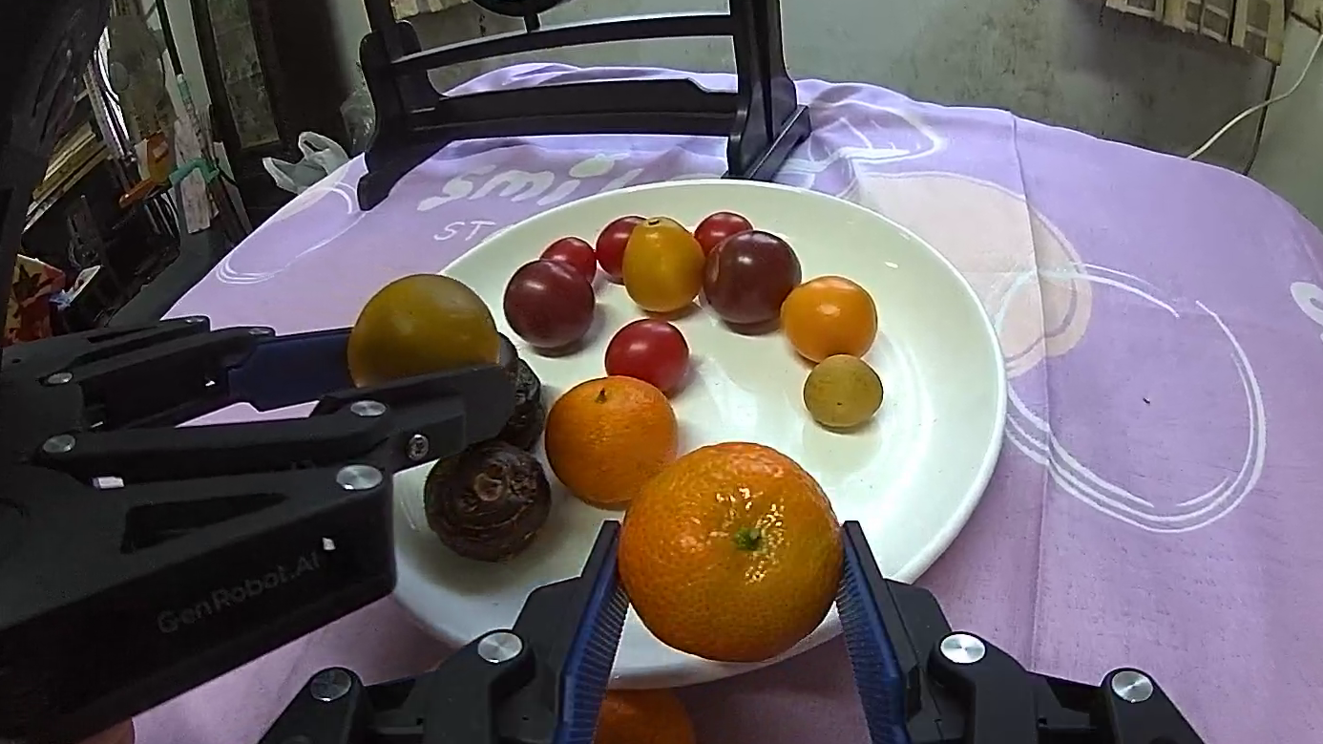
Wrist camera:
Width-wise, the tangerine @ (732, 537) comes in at 4.0 cm.
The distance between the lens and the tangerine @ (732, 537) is 9.6 cm.
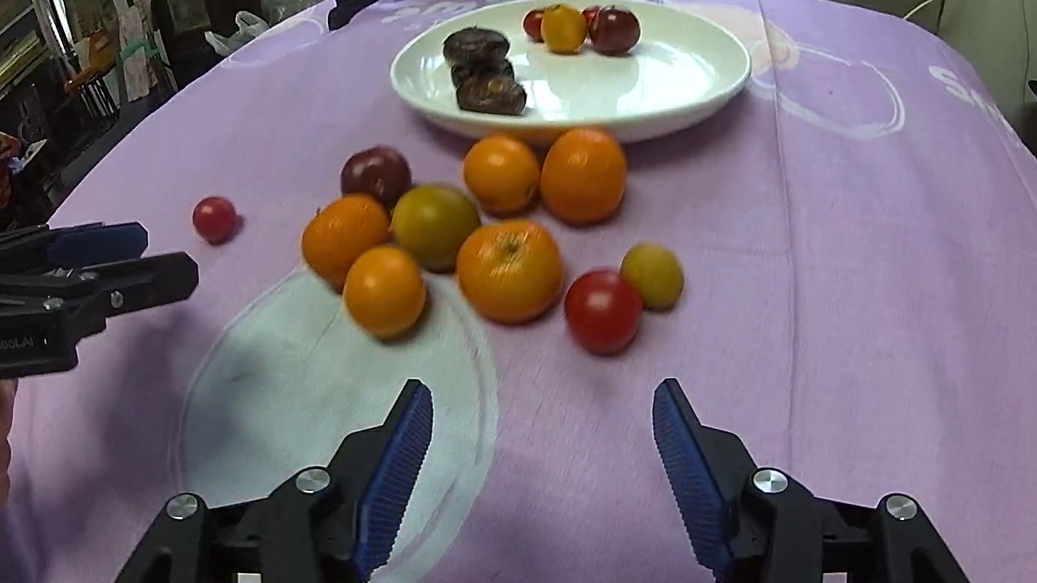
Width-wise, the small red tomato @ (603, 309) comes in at 3.1 cm.
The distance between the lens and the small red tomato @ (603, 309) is 17.0 cm.
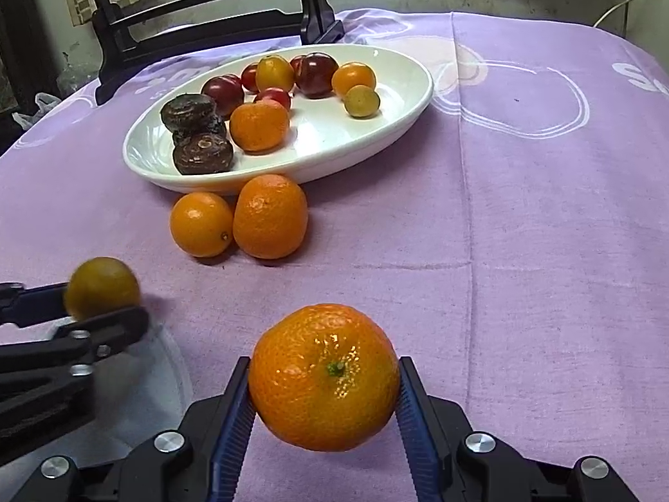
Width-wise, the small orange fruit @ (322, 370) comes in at 4.0 cm.
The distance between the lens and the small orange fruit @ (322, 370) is 9.6 cm.
